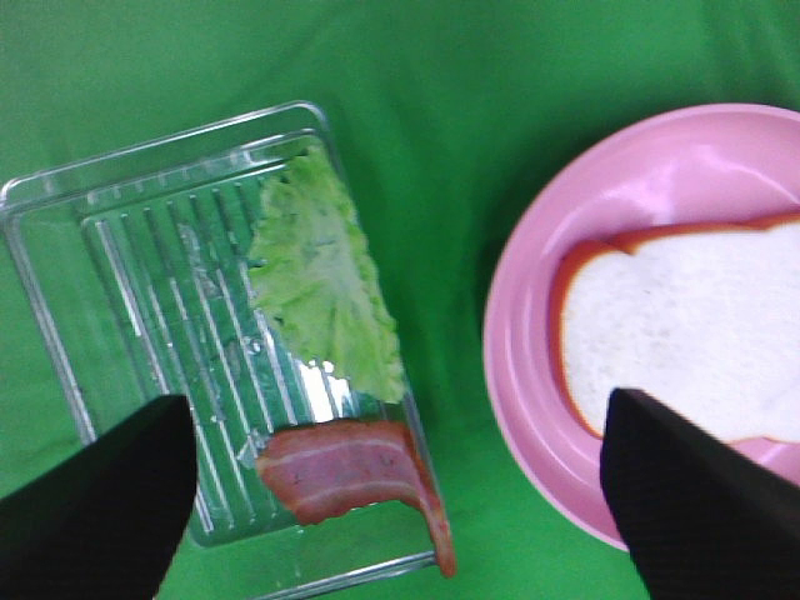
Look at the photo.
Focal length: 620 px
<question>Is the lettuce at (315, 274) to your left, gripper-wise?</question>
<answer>yes</answer>
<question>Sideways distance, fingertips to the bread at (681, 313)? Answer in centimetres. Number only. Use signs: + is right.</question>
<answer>13</answer>
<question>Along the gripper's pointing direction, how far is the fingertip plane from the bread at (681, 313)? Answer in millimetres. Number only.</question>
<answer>150</answer>
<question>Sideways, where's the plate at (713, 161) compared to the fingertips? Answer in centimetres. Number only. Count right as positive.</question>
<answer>15</answer>
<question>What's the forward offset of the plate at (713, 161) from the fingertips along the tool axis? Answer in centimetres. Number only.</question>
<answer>18</answer>
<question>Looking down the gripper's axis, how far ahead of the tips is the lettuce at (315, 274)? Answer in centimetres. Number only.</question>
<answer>17</answer>
